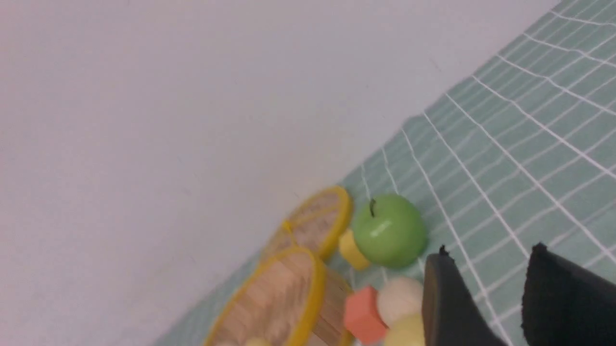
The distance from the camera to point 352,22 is 68 cm.
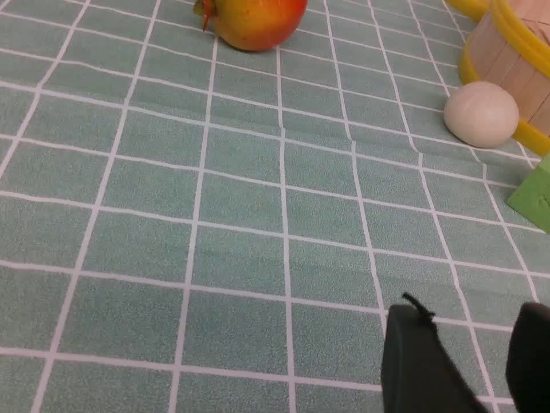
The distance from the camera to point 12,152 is 25 cm.
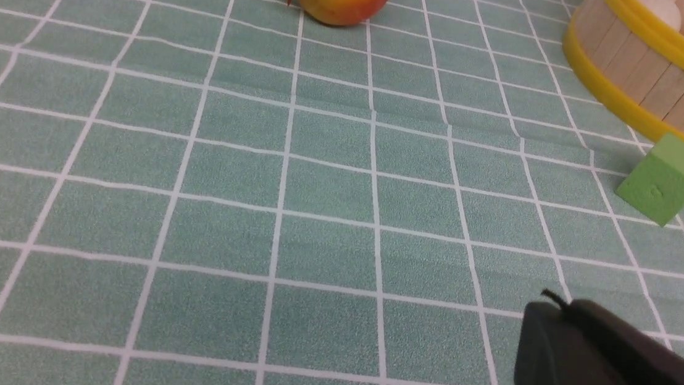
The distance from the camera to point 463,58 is 39 cm.
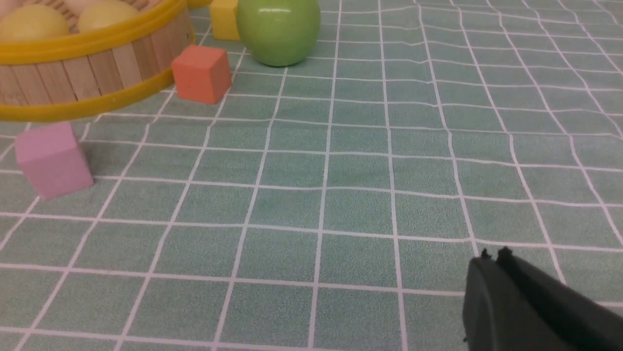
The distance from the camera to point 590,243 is 26 cm.
